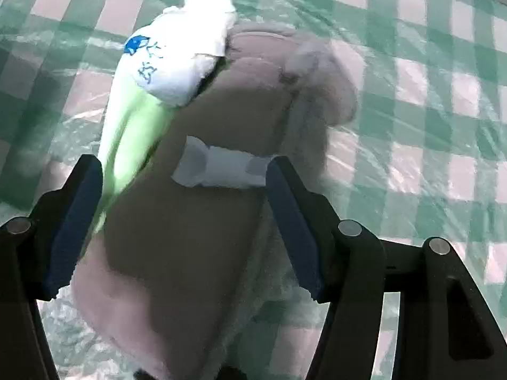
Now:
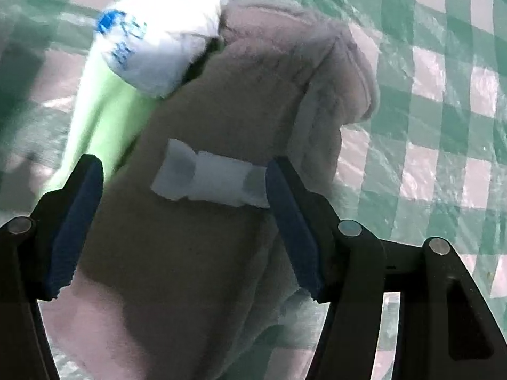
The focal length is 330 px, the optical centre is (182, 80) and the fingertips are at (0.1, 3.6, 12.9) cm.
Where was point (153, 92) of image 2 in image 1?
[172, 102]
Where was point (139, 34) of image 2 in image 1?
[161, 55]
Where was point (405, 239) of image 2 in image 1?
[399, 232]
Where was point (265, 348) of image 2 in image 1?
[271, 325]
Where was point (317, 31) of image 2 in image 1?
[305, 48]
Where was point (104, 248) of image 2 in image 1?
[131, 230]
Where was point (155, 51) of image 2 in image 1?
[173, 69]
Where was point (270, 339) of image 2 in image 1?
[276, 317]
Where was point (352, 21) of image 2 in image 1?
[340, 38]
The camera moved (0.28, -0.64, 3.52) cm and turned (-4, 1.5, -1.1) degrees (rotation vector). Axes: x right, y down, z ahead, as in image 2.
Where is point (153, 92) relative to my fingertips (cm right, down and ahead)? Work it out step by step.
Match in image 1: (172, 102)
Lens distortion: small
Without the rotation = (172, 102) rotated by (4, -1.5, 1.1) degrees = (163, 79)
Disparity in y = 79 - 92 = -13 px
Pixels from centre = 79 - 80 = -1 px
Depth = (focal length · move down - pixels from centre · move ahead) / disparity = (330 · (-0.64) - (-1) · 3.52) / (-13) = (-211.2 - (-3.52)) / (-13) = -207.68 / (-13) = 16.0 cm
Right of the camera = (x - centre x) · depth / focal length = (153 - 182) · 16.0 / 330 = -1.4 cm
Down from the camera = (y - centre y) · depth / focal length = (92 - 80) · 16.0 / 330 = 0.6 cm
Offset = (right, down, depth) - fingertips = (-1.4, 0.6, 16.0) - (0.1, 3.6, 12.9) = (-1.5, -3.0, 3.1) cm
Between the fingers? no
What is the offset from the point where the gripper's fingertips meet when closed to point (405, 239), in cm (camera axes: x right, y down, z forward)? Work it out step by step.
Match in image 1: (399, 232)
Lens distortion: too large to triangulate
Depth ≈ 15.4 cm
Right of the camera ≈ 14.1 cm
Down from the camera ≈ 10.0 cm
Offset = (right, down, depth) - fingertips = (14.1, 10.0, 15.4) - (0.1, 3.6, 12.9) = (14.0, 6.4, 2.5) cm
Between the fingers? no
